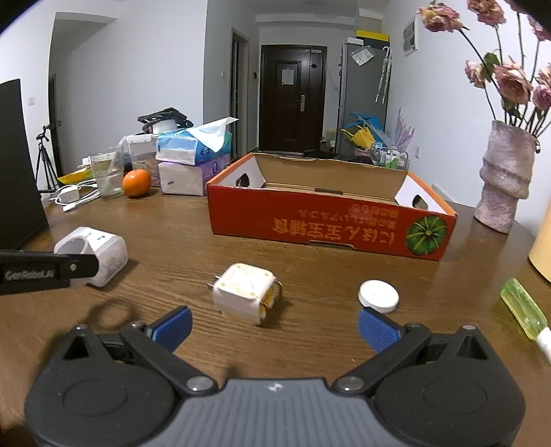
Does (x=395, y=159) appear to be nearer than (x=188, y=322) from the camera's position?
No

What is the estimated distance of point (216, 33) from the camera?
210.6 centimetres

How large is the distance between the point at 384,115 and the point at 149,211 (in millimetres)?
2914

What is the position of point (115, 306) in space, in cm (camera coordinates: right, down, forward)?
(-16.0, 5.8, 21.6)

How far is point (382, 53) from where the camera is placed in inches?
80.71

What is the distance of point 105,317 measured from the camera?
0.662 ft

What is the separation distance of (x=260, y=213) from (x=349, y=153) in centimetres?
278.4

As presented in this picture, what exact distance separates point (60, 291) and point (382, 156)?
2.00m

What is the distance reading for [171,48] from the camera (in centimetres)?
197.6

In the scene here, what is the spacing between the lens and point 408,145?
1.76 metres

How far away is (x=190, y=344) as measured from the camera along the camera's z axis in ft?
0.62

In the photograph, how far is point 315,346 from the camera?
0.20 metres

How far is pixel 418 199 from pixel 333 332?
0.31m

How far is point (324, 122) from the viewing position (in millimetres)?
4150

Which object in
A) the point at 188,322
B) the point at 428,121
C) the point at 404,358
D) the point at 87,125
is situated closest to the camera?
the point at 404,358

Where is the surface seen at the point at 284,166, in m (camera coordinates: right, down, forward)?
(0.017, -0.165, 0.496)

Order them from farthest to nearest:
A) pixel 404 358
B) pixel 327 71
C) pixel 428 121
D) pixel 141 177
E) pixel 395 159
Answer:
pixel 327 71 → pixel 395 159 → pixel 428 121 → pixel 141 177 → pixel 404 358

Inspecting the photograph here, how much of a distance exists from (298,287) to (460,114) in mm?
1347

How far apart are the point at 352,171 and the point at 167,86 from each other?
274.0cm

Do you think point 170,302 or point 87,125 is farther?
point 87,125

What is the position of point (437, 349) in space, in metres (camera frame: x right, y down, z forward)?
(0.058, 0.036, 0.074)

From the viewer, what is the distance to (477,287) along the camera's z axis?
255mm

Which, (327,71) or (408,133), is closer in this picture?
(408,133)
